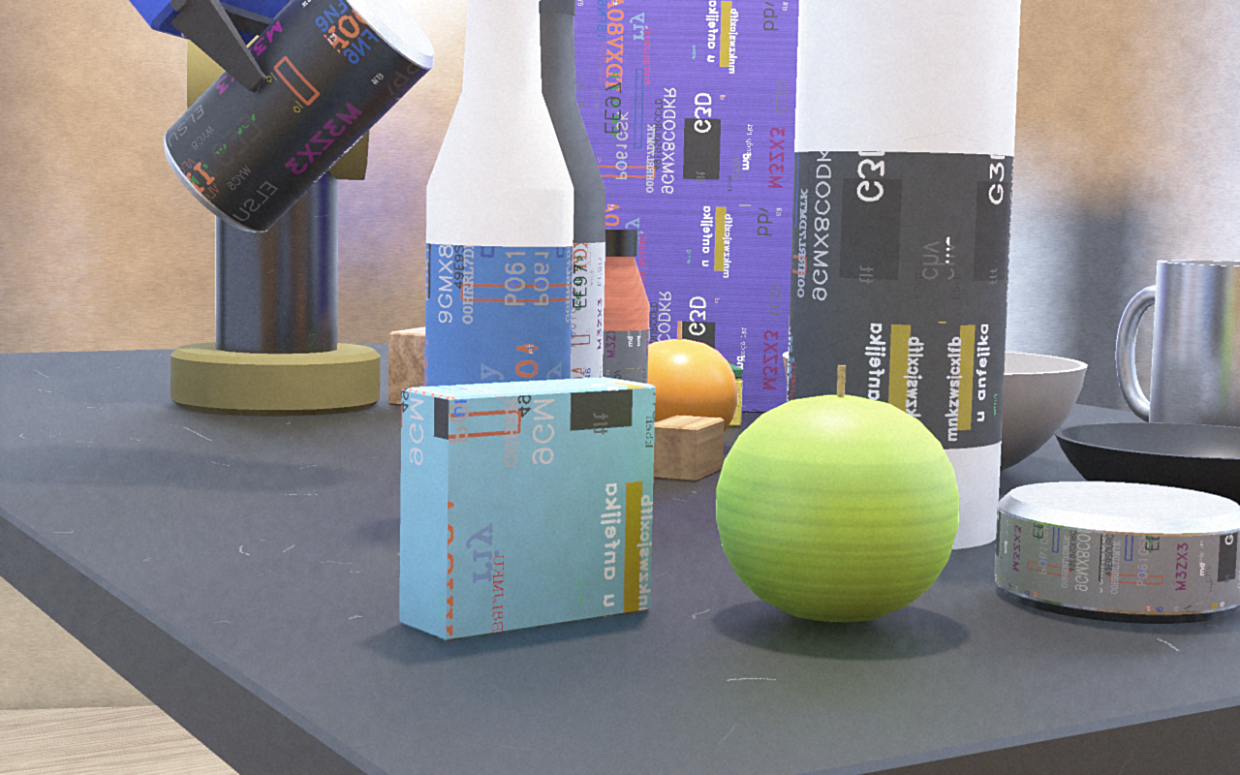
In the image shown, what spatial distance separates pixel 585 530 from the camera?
0.587 meters

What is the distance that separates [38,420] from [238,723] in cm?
58.6

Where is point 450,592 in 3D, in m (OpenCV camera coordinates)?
(-0.051, 0.062, 0.558)

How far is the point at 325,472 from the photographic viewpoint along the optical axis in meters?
0.886

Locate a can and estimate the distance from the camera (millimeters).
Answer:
[1119,551], 599 millimeters

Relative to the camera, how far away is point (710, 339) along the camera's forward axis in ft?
3.814

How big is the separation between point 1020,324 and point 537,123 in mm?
2906

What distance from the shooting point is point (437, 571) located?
1.841 feet

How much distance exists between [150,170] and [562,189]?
2599 mm

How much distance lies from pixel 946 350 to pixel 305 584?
26.2 centimetres

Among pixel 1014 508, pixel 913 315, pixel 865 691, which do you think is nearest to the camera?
pixel 865 691

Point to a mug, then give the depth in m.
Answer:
(1187, 345), 0.908 m

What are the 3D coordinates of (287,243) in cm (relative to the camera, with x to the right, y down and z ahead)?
(-20.1, -8.7, 111.3)

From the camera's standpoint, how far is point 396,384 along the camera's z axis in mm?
1162

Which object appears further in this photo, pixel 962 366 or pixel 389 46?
pixel 389 46

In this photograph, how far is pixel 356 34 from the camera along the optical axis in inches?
32.42

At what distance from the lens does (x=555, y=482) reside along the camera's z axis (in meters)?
0.578

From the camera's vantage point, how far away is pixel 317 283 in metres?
1.128

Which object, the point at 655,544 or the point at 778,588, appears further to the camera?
the point at 655,544
